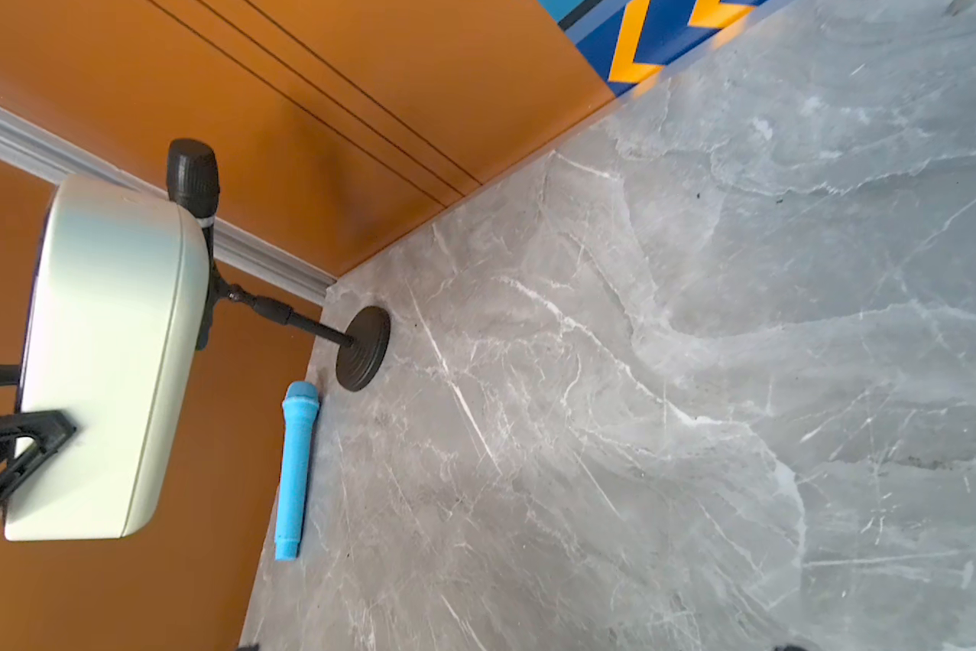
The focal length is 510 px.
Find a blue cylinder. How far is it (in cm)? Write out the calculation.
Location: (299, 405)
Edge pixels: (291, 558), (302, 382)
Apparent span = √((302 - 291)² + (558 - 382)²) = 176 px
Real span ≈ 23.0 cm
Depth = focal length · real span / apparent span = 510 · 23.0 / 176 = 66.6 cm
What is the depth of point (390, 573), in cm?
52.8
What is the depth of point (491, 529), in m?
0.443
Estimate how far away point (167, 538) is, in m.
0.725
